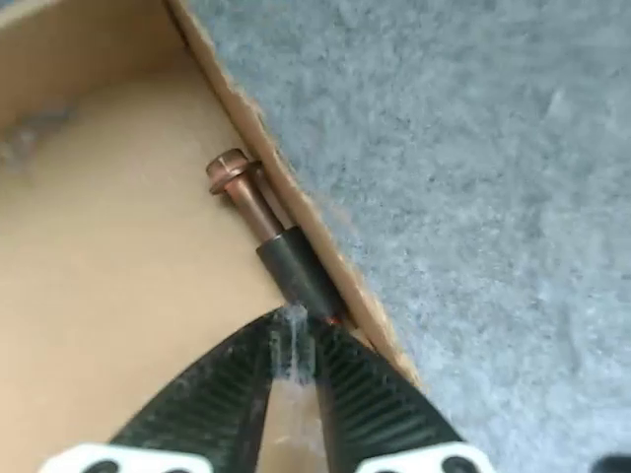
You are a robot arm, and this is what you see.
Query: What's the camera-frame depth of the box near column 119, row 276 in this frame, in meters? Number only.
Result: 0.171
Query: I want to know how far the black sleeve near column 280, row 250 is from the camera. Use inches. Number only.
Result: 6.3
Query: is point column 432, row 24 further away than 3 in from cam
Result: yep
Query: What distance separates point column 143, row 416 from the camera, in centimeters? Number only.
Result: 8.4
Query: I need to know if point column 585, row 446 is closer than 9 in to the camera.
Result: yep
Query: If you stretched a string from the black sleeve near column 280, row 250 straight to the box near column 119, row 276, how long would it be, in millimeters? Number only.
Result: 65
